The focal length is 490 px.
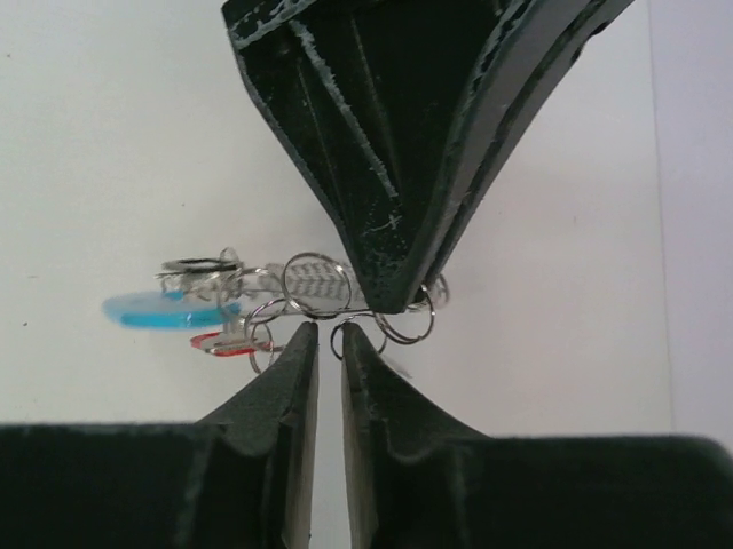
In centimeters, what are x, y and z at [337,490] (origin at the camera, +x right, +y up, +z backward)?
(-2.2, -15.5, -35.2)

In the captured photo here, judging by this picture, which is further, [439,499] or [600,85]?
[600,85]

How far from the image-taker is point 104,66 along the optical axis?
0.276 meters

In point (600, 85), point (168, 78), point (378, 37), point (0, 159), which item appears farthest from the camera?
point (600, 85)

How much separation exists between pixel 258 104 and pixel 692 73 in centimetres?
64.0

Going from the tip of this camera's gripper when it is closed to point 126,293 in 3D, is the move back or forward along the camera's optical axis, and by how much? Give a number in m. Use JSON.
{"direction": "forward", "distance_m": 0.129}

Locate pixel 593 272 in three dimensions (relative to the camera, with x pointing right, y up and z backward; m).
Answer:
(0.239, 0.002, -0.536)

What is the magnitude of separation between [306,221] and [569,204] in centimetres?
30.6

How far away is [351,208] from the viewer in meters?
0.125

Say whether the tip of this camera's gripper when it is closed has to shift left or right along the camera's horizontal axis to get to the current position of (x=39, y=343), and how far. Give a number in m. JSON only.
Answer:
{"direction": "left", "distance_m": 0.164}

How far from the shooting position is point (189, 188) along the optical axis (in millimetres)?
301

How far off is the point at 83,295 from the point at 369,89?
0.767 ft

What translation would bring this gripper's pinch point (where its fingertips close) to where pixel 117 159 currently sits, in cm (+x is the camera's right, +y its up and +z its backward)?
(-13.4, 8.5, -12.9)

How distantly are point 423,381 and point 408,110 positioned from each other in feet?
1.077

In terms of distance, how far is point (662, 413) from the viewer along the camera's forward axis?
59.8cm

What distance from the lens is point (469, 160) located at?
0.343 feet

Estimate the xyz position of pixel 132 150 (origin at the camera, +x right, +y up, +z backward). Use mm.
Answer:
(-139, 74, -283)

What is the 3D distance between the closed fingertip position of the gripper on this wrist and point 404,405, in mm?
66

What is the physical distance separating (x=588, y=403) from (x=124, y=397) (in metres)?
0.448

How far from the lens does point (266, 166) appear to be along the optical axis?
0.331 metres

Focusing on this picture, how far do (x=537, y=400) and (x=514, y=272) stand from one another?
0.125 m

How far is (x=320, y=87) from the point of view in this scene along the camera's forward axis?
0.107m

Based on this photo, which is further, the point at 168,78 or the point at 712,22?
the point at 712,22

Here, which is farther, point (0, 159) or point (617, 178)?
point (617, 178)

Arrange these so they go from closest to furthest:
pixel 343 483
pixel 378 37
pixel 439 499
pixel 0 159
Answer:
1. pixel 439 499
2. pixel 378 37
3. pixel 0 159
4. pixel 343 483

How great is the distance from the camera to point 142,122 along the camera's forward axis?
0.941ft

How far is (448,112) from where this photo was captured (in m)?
0.092
